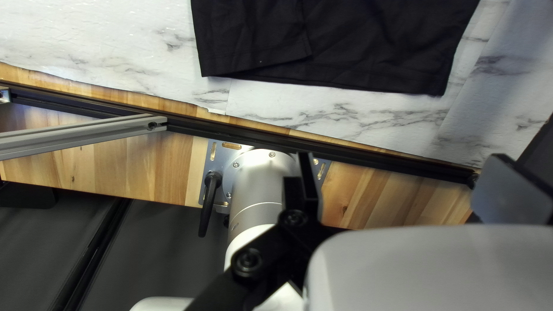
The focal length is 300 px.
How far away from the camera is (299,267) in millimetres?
108

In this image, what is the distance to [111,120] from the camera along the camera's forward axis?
0.357 metres

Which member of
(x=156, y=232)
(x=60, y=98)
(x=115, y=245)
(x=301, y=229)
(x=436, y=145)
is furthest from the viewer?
(x=156, y=232)

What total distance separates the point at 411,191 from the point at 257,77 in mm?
325

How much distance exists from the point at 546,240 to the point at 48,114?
0.499 metres

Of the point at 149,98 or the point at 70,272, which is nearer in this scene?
the point at 149,98

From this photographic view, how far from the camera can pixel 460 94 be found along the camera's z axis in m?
0.419

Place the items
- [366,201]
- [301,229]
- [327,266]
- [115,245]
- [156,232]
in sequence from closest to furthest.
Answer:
[327,266] → [301,229] → [366,201] → [115,245] → [156,232]

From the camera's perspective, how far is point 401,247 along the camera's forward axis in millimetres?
74

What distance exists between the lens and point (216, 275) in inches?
31.63

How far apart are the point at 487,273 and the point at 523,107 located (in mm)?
497

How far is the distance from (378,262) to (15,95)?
467mm

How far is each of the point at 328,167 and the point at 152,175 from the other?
0.272 m

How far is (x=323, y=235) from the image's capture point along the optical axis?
95 mm

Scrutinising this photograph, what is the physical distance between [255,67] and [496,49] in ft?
1.025

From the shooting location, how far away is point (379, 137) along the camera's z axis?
1.465 feet

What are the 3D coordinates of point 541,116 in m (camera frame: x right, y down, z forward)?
(0.400, -0.060, 0.443)

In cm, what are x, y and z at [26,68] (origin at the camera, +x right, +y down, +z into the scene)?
(-29.6, -10.9, 37.1)

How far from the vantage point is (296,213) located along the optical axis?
0.107 meters

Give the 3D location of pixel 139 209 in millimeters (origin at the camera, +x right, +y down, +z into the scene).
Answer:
(-398, 163, 944)

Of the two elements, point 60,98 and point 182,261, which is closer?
point 60,98

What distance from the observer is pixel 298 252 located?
0.100m
